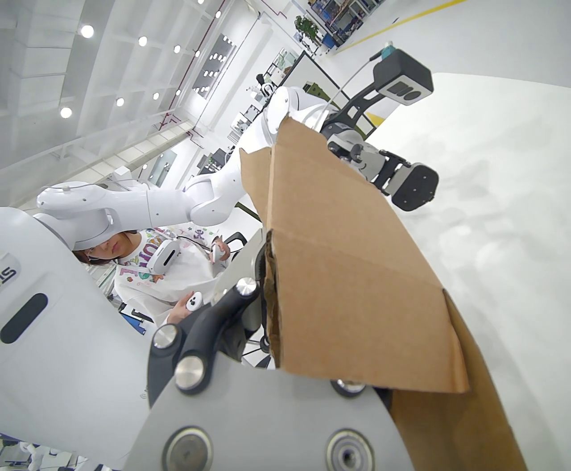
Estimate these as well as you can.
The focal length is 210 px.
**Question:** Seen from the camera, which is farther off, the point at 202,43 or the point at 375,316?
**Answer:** point at 202,43

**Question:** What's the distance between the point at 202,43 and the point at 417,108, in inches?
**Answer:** 270.1

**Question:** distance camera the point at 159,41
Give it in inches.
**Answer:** 170.9

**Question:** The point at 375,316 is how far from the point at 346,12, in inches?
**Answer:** 182.0

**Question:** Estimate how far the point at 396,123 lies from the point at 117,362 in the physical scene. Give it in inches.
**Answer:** 29.0

